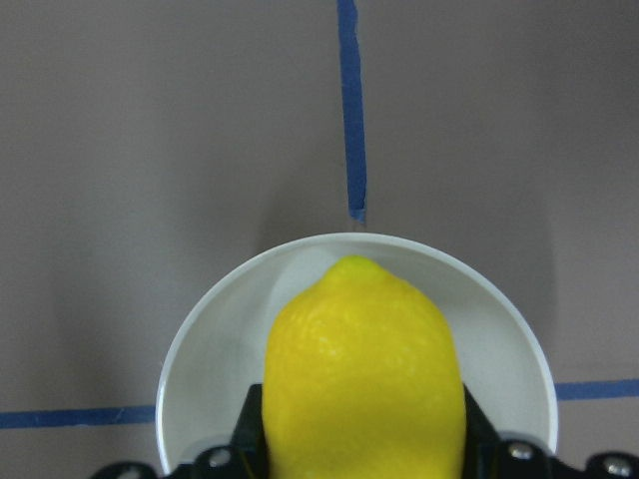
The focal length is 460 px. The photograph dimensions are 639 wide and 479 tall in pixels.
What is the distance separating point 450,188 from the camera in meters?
0.233

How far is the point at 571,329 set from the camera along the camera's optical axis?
0.784 ft

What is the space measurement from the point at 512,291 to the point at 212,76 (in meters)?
0.187

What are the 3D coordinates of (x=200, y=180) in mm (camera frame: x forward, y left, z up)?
(239, 63, 31)

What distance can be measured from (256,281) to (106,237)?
100 millimetres

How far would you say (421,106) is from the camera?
22.9 cm

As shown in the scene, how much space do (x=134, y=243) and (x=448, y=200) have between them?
6.49 inches

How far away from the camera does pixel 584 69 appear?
0.223 meters

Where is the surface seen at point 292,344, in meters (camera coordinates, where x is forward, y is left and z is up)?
(0.145, 0.009, -0.033)

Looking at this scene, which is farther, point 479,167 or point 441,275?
point 479,167

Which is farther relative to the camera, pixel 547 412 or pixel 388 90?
pixel 388 90

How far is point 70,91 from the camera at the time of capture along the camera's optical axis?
237mm

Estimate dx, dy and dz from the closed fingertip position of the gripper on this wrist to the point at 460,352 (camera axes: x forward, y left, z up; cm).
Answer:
(5.9, -5.4, 0.4)

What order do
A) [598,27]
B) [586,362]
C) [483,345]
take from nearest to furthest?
[483,345]
[598,27]
[586,362]

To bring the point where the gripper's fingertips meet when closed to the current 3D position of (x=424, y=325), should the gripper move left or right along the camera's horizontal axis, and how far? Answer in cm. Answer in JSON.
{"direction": "right", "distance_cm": 2.0}

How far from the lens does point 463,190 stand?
23.3cm

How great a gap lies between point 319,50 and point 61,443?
10.16 inches

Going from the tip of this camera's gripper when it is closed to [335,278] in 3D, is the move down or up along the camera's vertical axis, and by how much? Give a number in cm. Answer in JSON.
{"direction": "up", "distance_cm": 4.4}

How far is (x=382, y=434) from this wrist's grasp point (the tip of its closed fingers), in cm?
3.3

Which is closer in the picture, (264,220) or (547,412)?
(547,412)

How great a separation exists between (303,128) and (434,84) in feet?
0.223

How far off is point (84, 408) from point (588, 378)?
274 millimetres

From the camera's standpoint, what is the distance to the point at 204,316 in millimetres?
179

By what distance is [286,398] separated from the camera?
13.7 cm

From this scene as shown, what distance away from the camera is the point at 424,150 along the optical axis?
0.231 m

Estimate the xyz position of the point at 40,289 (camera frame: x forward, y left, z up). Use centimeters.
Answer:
(25.2, 15.3, -2.7)

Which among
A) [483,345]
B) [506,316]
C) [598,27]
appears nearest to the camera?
[506,316]
